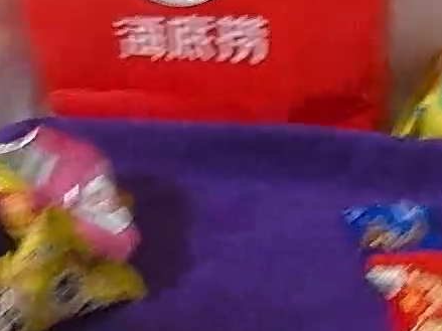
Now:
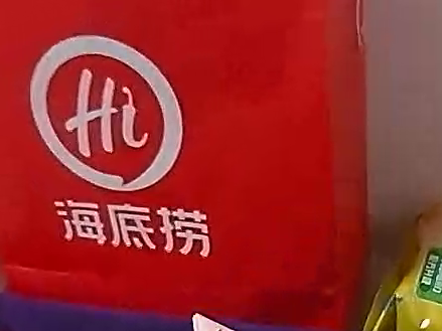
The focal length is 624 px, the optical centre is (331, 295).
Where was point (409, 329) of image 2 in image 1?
[434, 132]
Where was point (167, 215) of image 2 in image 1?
[226, 25]
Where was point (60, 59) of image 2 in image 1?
out of view
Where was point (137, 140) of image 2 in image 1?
out of view
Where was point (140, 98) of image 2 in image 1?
out of view
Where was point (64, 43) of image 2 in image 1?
out of view
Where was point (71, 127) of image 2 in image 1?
out of view
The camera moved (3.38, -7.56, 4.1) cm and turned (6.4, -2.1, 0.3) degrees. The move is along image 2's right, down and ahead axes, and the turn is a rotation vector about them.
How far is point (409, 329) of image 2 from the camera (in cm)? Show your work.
In image 1: (434, 132)
Lens distortion: too large to triangulate
Estimated depth ≈ 33.1 cm
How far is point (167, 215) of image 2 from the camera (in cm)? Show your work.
In image 1: (226, 25)
Lens distortion: too large to triangulate
Estimated depth ≈ 30.2 cm
